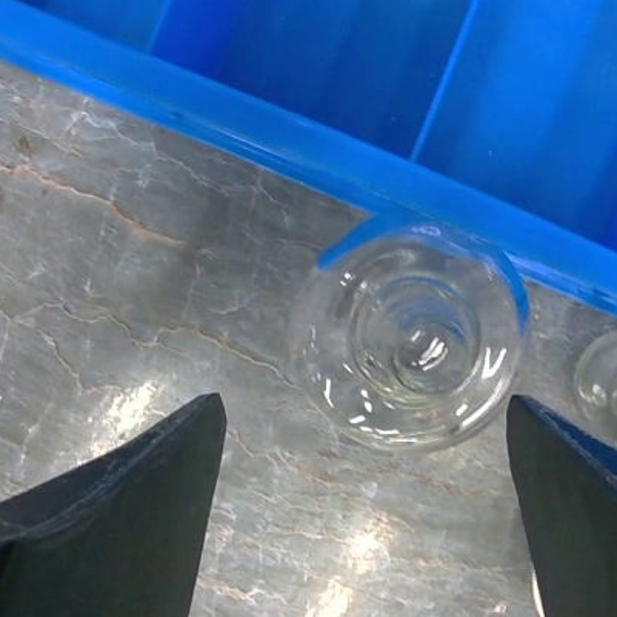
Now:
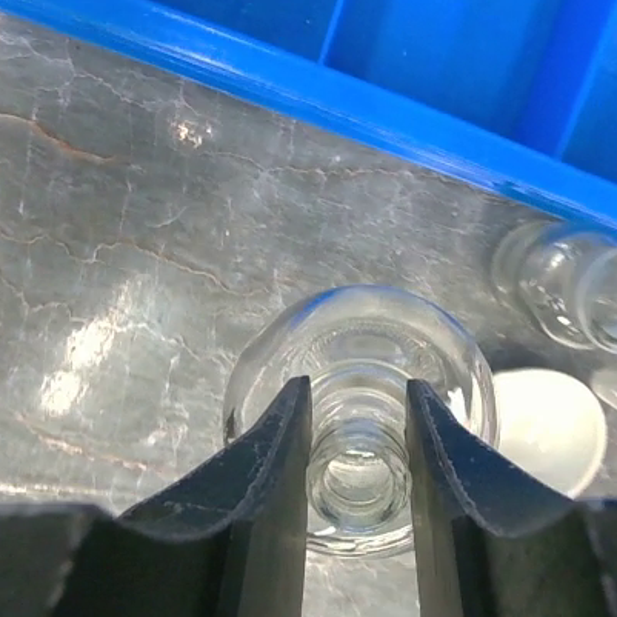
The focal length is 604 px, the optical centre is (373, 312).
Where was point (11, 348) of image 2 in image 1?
[59, 431]
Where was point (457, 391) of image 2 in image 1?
moved
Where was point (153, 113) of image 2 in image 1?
[229, 198]
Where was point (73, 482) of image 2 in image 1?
hidden
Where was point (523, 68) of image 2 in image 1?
[615, 169]
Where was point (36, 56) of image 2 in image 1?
[121, 138]
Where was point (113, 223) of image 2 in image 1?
[177, 307]
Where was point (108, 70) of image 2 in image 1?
[189, 154]
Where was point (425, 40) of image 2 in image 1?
[512, 138]
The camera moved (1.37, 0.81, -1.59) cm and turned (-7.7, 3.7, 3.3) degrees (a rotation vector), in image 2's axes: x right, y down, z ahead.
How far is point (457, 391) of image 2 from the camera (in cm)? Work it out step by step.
Same point in image 1: it moved, so can't triangulate
Estimated depth ≈ 16.3 cm
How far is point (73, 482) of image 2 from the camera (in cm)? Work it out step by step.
Same point in image 1: hidden, so can't triangulate
Estimated depth ≈ 26.4 cm
